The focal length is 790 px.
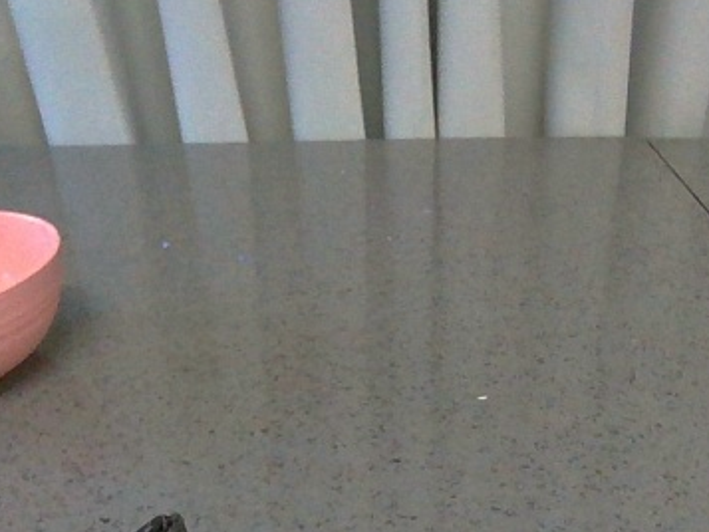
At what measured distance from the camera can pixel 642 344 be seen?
37.7cm

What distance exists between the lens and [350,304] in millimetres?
436

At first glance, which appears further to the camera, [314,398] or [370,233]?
[370,233]

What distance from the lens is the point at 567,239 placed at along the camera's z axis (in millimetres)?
505

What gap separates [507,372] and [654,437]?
3.00 inches

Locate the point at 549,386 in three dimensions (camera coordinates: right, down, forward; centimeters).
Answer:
(8.8, 5.4, 34.9)

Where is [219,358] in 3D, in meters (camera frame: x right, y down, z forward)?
(-0.065, 0.045, 0.388)

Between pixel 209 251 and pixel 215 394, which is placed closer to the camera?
pixel 215 394

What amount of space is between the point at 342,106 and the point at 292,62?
56 mm

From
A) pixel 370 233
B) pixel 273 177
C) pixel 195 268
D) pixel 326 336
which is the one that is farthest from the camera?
pixel 273 177

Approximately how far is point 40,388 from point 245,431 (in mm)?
107

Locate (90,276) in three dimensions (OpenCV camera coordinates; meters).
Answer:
(-0.157, 0.008, 0.489)

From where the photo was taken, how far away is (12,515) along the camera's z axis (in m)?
0.292

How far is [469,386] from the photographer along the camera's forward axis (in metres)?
0.352

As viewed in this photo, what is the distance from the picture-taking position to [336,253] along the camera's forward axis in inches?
19.80

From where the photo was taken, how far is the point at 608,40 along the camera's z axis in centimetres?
68.7

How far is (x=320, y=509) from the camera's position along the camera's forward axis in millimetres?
283

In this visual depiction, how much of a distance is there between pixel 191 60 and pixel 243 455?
0.490 meters

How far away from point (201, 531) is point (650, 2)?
24.07 inches

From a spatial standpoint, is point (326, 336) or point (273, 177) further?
point (273, 177)

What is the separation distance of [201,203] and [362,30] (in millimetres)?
231

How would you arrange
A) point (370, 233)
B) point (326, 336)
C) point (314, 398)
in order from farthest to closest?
1. point (370, 233)
2. point (326, 336)
3. point (314, 398)

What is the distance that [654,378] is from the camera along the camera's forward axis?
0.349 meters
